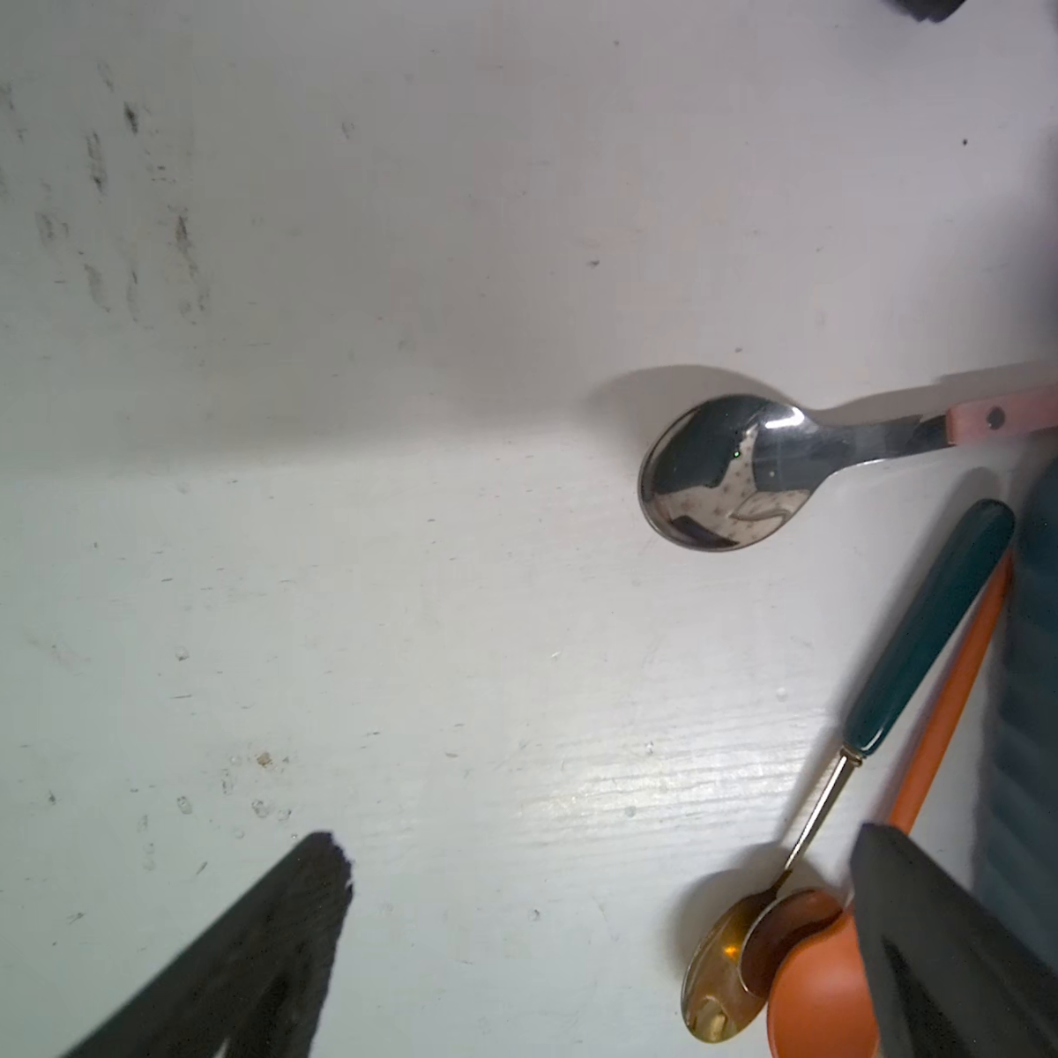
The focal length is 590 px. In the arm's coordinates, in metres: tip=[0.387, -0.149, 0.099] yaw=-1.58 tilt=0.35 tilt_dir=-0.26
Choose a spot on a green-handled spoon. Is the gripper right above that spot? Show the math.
Green-handled spoon: at (718, 1004)
Spot straight below the gripper: (583, 657)
Error right in the picture ~ 0.044 m
Error up in the picture ~ -0.112 m
Picture right, in the arm's axes = (cos(yaw), sin(yaw)) = (cos(-1.58), sin(-1.58)) = (-0.009, -1.000)
Picture up, in the arm's axes = (-sin(yaw), cos(yaw)) = (1.000, -0.009)
Move = error right * picture right + error up * picture up = 0.044 * (-0.009, -1.000) + (-0.112) * (1.000, -0.009) = (-0.112, -0.043) m
Target = tip + move = (0.387, -0.149) + (-0.112, -0.043) = (0.275, -0.192) m
Length of the move = sqrt((-0.112)**2 + (-0.043)**2) = 0.120 m
Lined up (within 0.02 m)? 0.120 >= 0.02, so no
